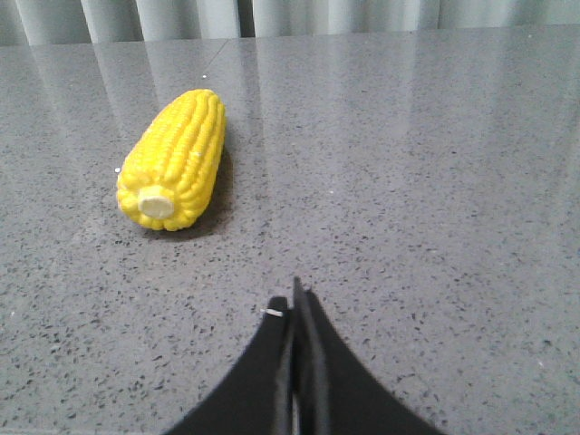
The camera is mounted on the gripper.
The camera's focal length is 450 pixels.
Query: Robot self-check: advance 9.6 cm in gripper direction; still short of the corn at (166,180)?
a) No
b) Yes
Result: b) Yes
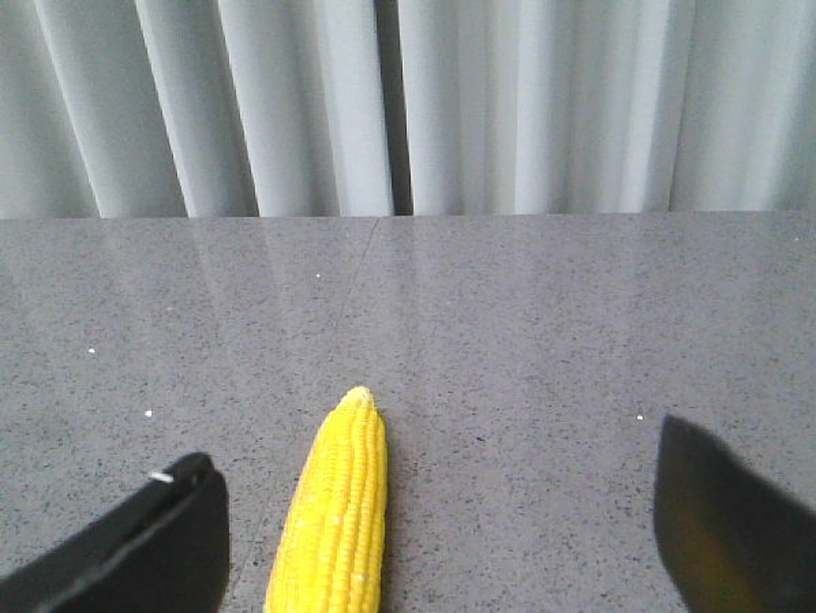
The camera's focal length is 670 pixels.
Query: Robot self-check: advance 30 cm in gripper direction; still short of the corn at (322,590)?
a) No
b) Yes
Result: a) No
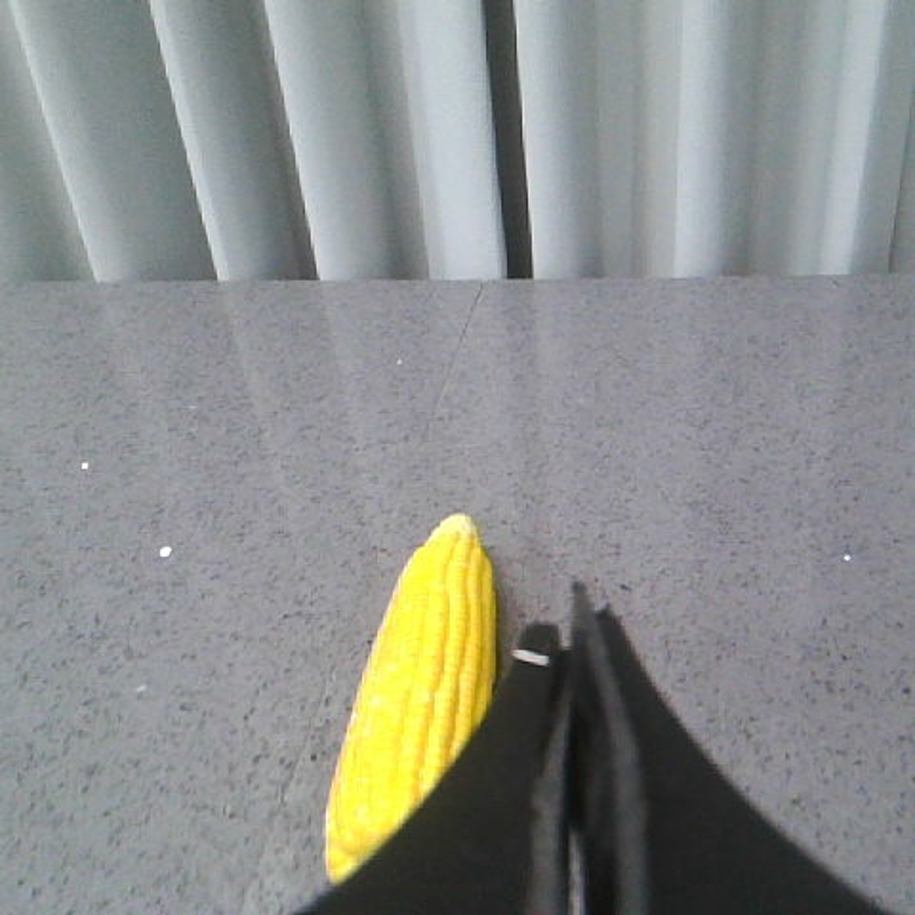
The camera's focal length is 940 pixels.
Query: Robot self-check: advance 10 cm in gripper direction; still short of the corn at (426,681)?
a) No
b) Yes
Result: b) Yes
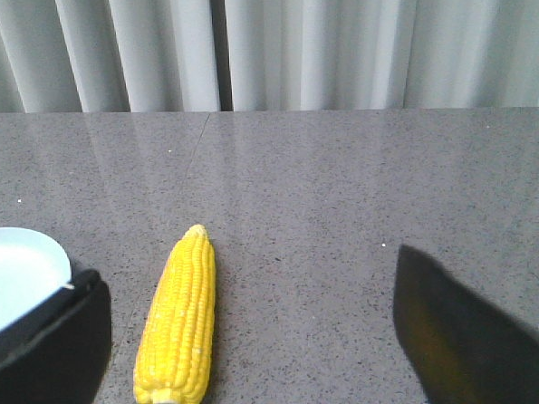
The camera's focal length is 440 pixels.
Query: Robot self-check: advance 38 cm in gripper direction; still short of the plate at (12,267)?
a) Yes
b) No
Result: b) No
